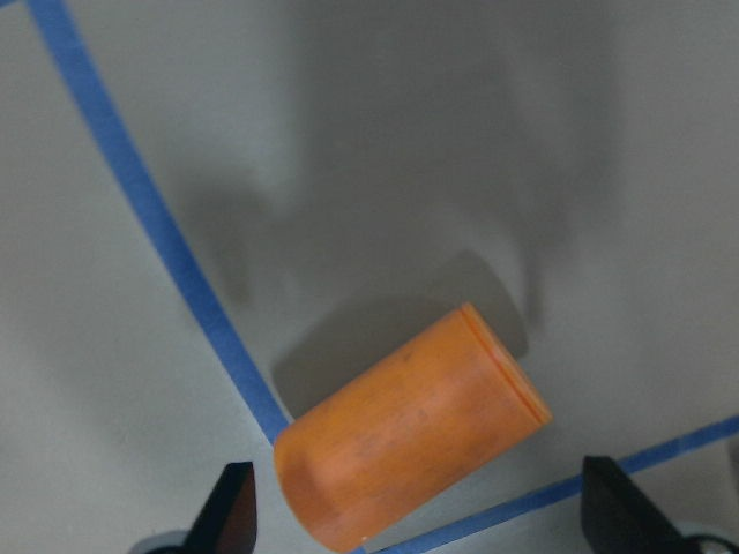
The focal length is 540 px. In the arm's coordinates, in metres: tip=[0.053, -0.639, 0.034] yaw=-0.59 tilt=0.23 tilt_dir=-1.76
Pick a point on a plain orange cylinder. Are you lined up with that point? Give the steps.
Plain orange cylinder: pixel (450, 401)
Where the gripper would land: (412, 462)
Error right in the image ≈ 0.012 m
Error up in the image ≈ 0.019 m
Image right, in the arm's axes = (cos(yaw), sin(yaw)) = (cos(-0.59), sin(-0.59)) = (0.831, -0.556)
Image up, in the arm's axes = (-sin(yaw), cos(yaw)) = (0.556, 0.831)
Move = error right × image right + error up × image up = 0.012 × (0.831, -0.556) + 0.019 × (0.556, 0.831) = (0.021, 0.009) m
New position = tip + move = (0.053, -0.639) + (0.021, 0.009) = (0.074, -0.630) m
Length of the move = √(0.021² + 0.009²) = 0.023 m
Lined up (within 0.02 m)? 0.023 ≥ 0.02, so no
